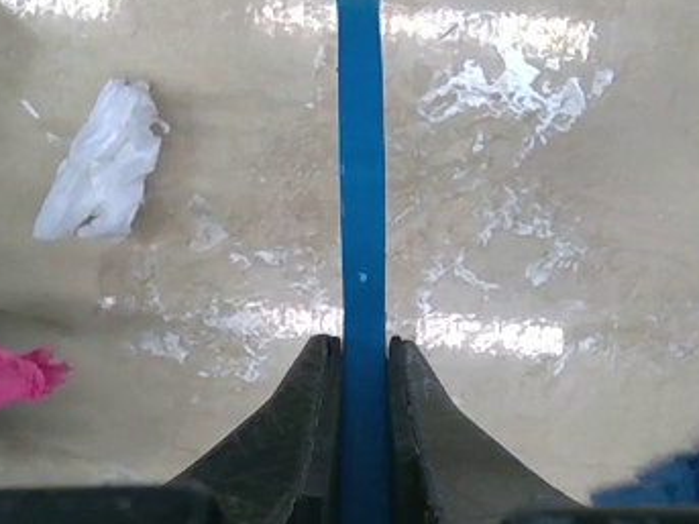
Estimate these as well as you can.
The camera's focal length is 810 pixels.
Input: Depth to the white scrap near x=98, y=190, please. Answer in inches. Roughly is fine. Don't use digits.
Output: Twelve inches.
